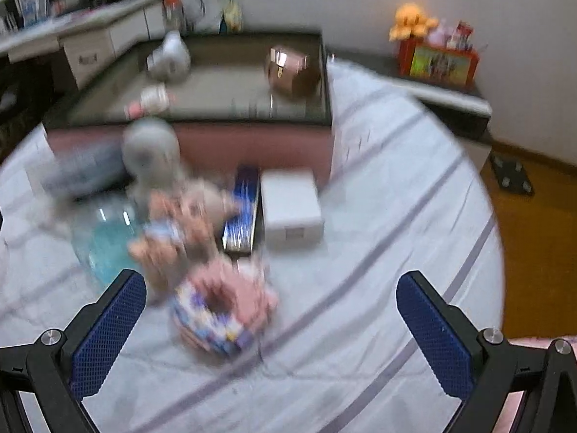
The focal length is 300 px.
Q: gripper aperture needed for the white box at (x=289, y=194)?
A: 3.8 centimeters
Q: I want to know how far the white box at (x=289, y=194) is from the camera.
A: 20.9 centimeters
